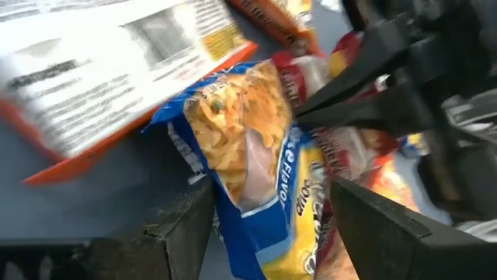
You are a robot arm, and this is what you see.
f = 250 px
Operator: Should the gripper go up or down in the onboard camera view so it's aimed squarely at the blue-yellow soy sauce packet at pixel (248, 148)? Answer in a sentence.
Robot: It's up.
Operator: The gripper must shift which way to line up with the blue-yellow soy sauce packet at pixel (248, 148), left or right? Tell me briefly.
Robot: Going by the photo, left.
